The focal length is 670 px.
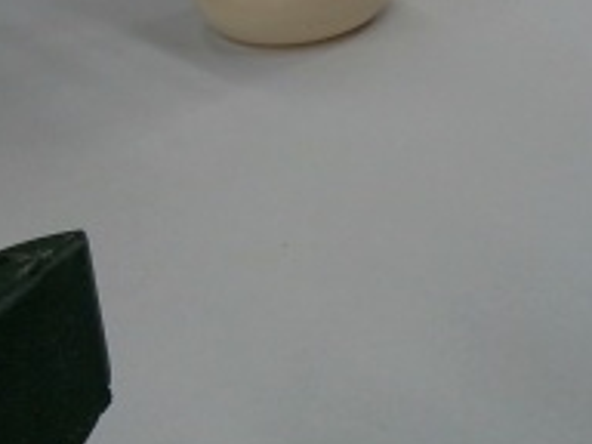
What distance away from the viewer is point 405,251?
20.8cm

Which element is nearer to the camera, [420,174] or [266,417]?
[266,417]

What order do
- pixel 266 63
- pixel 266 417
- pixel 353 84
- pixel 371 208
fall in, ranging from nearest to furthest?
1. pixel 266 417
2. pixel 371 208
3. pixel 353 84
4. pixel 266 63

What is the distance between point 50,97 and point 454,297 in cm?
22.2

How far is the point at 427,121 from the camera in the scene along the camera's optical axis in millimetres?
266

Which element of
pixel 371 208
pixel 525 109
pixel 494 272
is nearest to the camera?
pixel 494 272

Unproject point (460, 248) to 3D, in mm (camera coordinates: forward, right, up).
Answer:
(205, 52, -8)

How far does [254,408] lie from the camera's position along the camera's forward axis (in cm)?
17.1

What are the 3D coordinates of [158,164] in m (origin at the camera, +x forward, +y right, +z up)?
(0.269, -0.051, 0.022)

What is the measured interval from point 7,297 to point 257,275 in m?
0.138

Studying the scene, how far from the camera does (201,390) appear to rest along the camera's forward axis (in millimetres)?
179

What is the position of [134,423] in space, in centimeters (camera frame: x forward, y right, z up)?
(17.4, -4.0, -5.2)

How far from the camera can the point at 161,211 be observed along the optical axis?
24.4cm

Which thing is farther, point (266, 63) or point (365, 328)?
point (266, 63)

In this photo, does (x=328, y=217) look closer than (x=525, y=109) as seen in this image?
Yes

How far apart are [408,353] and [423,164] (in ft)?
0.291

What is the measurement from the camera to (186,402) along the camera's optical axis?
0.177 metres

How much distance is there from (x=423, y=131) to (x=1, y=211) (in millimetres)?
159

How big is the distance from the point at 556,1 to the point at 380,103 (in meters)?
0.132

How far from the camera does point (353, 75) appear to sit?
0.999ft

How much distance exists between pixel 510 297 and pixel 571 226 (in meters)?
0.039

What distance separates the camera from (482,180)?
0.230 meters

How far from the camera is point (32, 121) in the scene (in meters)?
0.311
